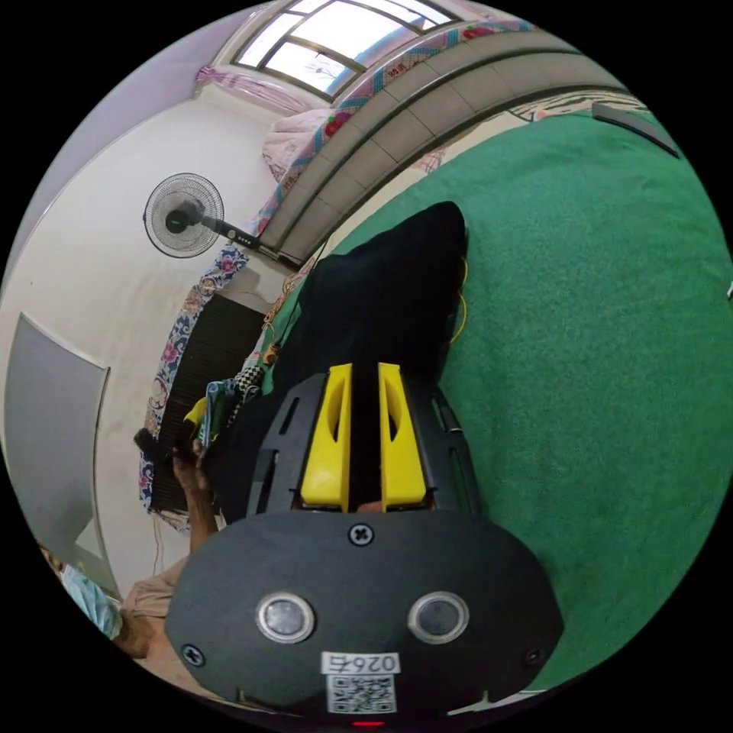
How far is it from the surface at (328, 217) over to the surface at (243, 345)? Use m. Answer: 1.16 meters
What is the Euclidean distance between the surface at (249, 330) and the surface at (202, 276)? Use m. Answer: 0.62 meters
Tell me the distance from the camera to the surface at (243, 345). Use m. Answer: 1.50 meters
